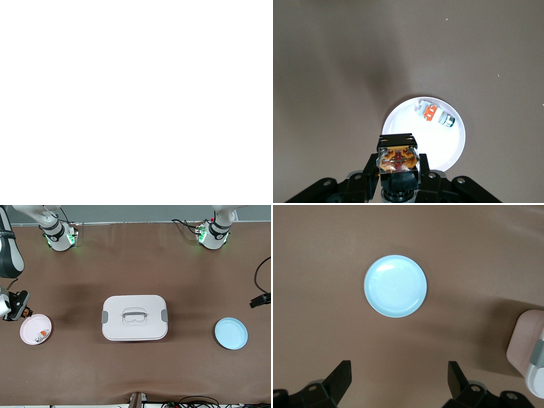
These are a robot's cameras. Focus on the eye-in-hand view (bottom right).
Could you tell me whether the blue plate at (395, 286) would fit into a gap 400 millimetres wide? Answer: Yep
